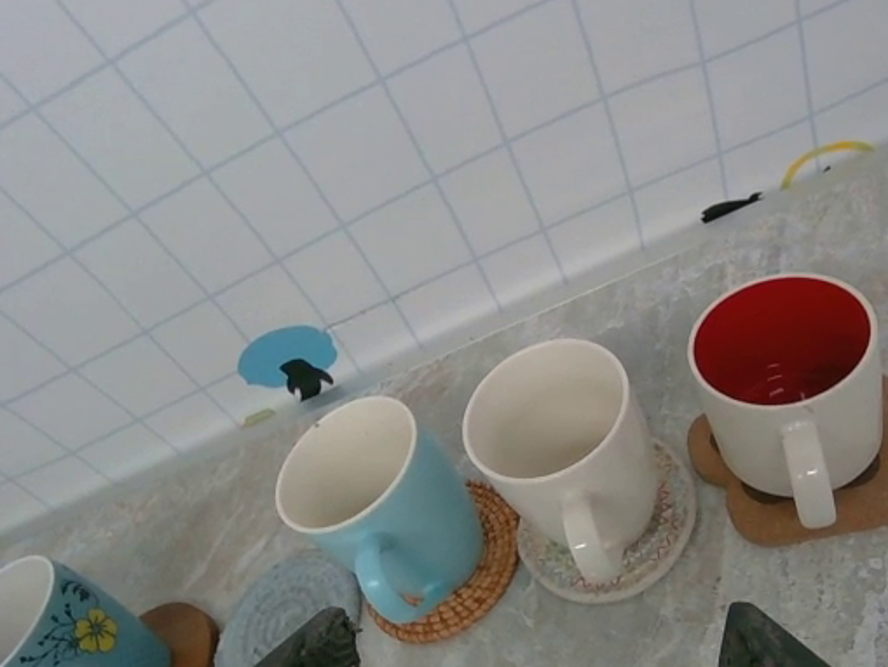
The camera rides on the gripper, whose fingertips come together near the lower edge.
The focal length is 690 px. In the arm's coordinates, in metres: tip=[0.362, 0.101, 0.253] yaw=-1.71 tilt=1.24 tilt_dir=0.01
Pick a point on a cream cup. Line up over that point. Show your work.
Cream cup: at (560, 435)
Going straight down, the gripper lands: below the picture
Offset right in the picture ≈ -0.065 m
Offset up in the picture ≈ 0.200 m
Picture right, in the arm's axes = (cos(yaw), sin(yaw)) = (cos(-1.71), sin(-1.71)) = (-0.139, -0.990)
Picture up, in the arm's axes = (-sin(yaw), cos(yaw)) = (0.990, -0.139)
Move = offset right × picture right + offset up × picture up = -0.065 × (-0.139, -0.990) + 0.200 × (0.990, -0.139) = (0.207, 0.037) m
Goal = tip + move = (0.362, 0.101) + (0.207, 0.037) = (0.569, 0.138) m
Length of the move = √(0.207² + 0.037²) = 0.210 m
Already lined up (within 0.02 m)? 0.210 ≥ 0.02, so no
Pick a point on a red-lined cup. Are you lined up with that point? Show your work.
Red-lined cup: at (787, 376)
Going straight down, the gripper lands: below the picture
Offset right in the picture ≈ 0.058 m
Offset up in the picture ≈ 0.227 m
Picture right, in the arm's axes = (cos(yaw), sin(yaw)) = (cos(-1.71), sin(-1.71)) = (-0.139, -0.990)
Picture up, in the arm's axes = (-sin(yaw), cos(yaw)) = (0.990, -0.139)
Move = offset right × picture right + offset up × picture up = 0.058 × (-0.139, -0.990) + 0.227 × (0.990, -0.139) = (0.217, -0.089) m
Goal = tip + move = (0.362, 0.101) + (0.217, -0.089) = (0.579, 0.012) m
Length of the move = √(0.217² + (-0.089)²) = 0.235 m
Lined up (within 0.02 m)? 0.235 ≥ 0.02, so no
